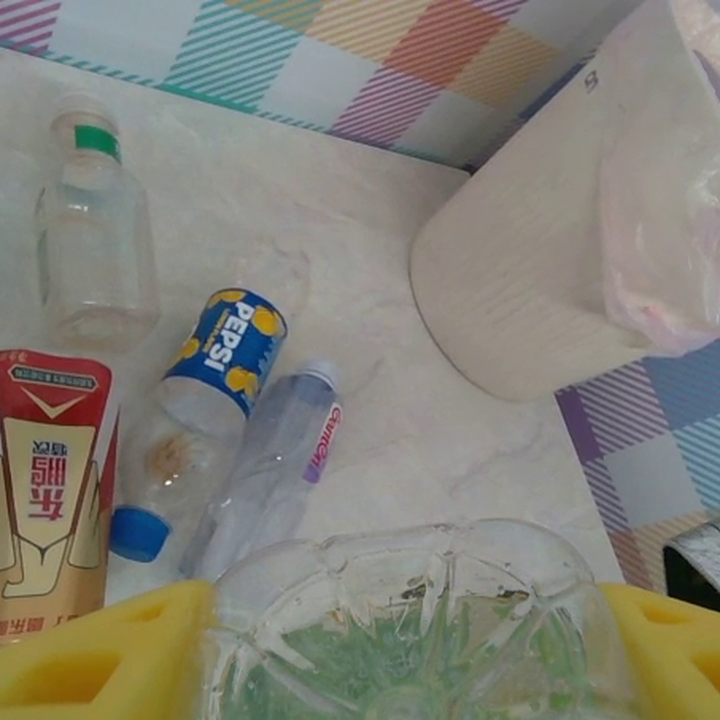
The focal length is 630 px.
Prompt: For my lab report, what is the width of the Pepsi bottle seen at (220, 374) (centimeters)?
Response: 5.5 cm wide.

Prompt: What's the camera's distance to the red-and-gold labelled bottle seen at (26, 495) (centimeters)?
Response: Its depth is about 27.2 cm.

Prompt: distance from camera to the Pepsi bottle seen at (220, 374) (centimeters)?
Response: Looks like 36.3 cm.

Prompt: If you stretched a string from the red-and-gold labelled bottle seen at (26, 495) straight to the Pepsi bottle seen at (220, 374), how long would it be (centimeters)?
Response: ~12.2 cm

